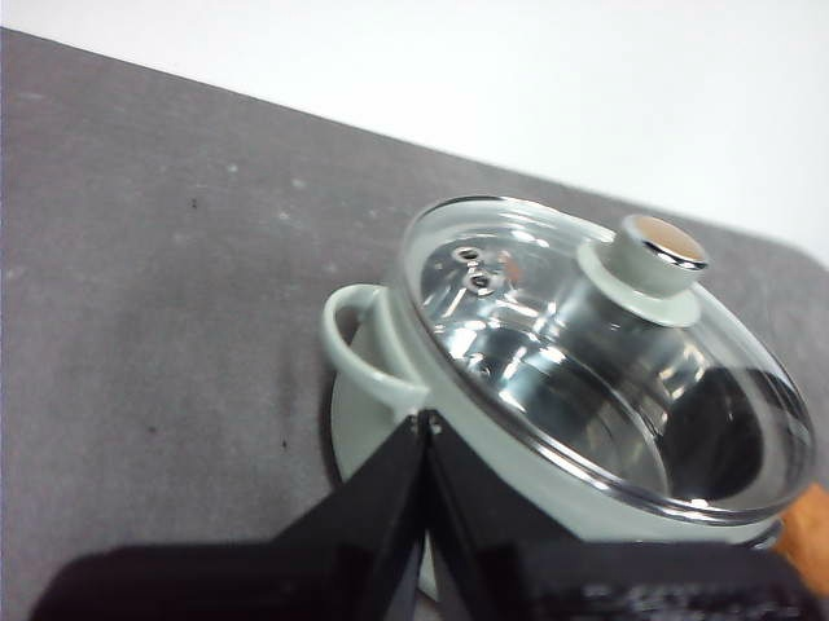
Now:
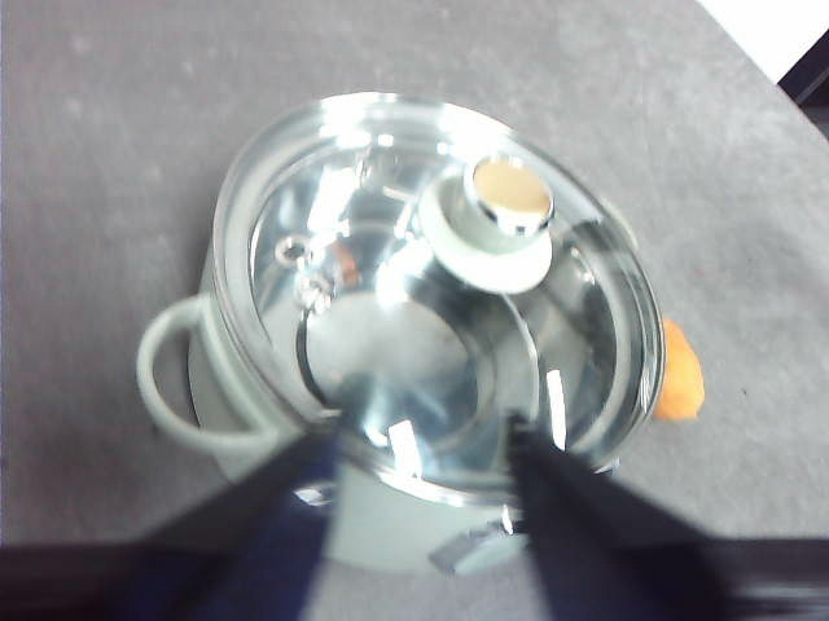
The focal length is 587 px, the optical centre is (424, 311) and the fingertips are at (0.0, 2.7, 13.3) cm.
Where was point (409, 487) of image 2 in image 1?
[558, 457]
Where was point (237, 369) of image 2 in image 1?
[402, 330]
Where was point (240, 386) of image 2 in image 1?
[400, 347]
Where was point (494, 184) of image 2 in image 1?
[654, 229]
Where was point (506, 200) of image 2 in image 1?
[665, 241]
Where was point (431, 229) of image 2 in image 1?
[590, 268]
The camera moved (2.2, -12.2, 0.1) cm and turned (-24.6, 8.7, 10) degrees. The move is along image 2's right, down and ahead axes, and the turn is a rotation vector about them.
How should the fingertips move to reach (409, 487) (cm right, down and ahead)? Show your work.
In image 1: (558, 457)
Lens distortion: small
Corrected for the turn = (558, 457) rotated by (24.6, -8.7, -10) degrees = (466, 184)
Parallax in y = 184 - 487 = -303 px
Pixels from centre = 184 - 311 = -127 px
Depth = (focal length * move down - pixels from centre * move ahead) / parallax = (587 * (-12.2) - (-127) * 0.1) / (-303) = (-7161.4 - (-12.7)) / (-303) = -7148.7 / (-303) = 23.6 cm
Right of the camera = (x - centre x) * depth / focal length = (409 - 424) * 23.6 / 587 = -0.6 cm
Down from the camera = (y - centre y) * depth / focal length = (487 - 311) * 23.6 / 587 = 7.1 cm
From the fingertips = (right, down, depth) - fingertips = (-0.6, 7.1, 23.6) - (0.0, 2.7, 13.3) = (-0.6, 4.4, 10.3) cm
If I closed now, would that point be between the fingertips? no
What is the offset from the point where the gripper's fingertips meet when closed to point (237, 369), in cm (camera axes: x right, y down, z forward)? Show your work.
In image 1: (402, 330)
Lens distortion: small
Corrected for the turn = (402, 330) rotated by (24.6, -8.7, -10) degrees = (285, 76)
Parallax in y = 76 - 369 = -293 px
Pixels from centre = 76 - 311 = -235 px
Depth = (focal length * move down - pixels from centre * move ahead) / parallax = (587 * (-12.2) - (-235) * 0.1) / (-293) = (-7161.4 - (-23.5)) / (-293) = -7137.9 / (-293) = 24.4 cm
Right of the camera = (x - centre x) * depth / focal length = (237 - 424) * 24.4 / 587 = -7.8 cm
Down from the camera = (y - centre y) * depth / focal length = (369 - 311) * 24.4 / 587 = 2.4 cm
From the fingertips = (right, down, depth) - fingertips = (-7.8, 2.4, 24.4) - (0.0, 2.7, 13.3) = (-7.8, -0.3, 11.1) cm
If I closed now, would that point be between the fingertips? no
